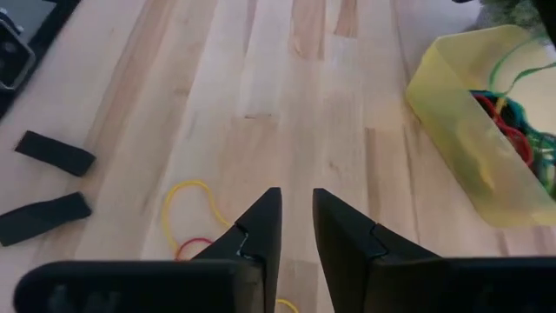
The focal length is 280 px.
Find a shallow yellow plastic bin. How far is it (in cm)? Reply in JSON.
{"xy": [512, 201], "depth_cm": 22.7}
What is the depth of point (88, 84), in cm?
26.2
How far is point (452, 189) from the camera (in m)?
0.271
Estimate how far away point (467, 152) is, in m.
0.255
